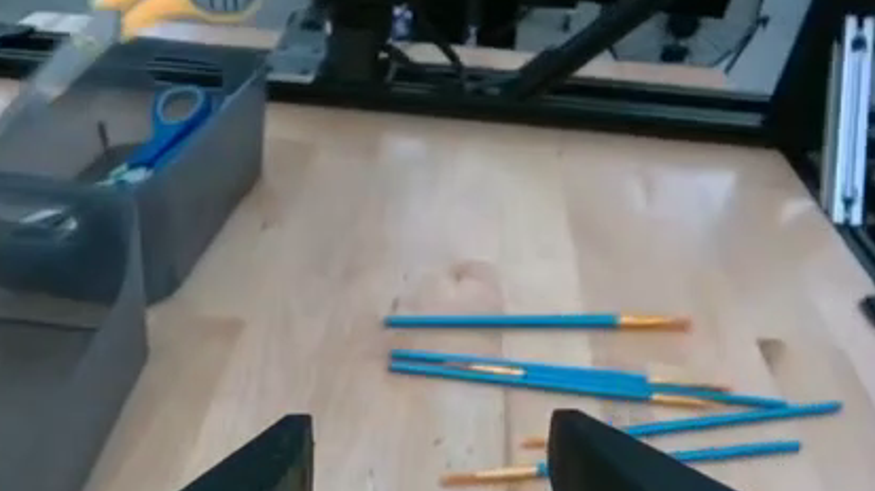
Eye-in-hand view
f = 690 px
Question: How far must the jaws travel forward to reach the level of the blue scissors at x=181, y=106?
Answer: 38.7 cm

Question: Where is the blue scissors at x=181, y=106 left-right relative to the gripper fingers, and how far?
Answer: Left: 13.5 cm

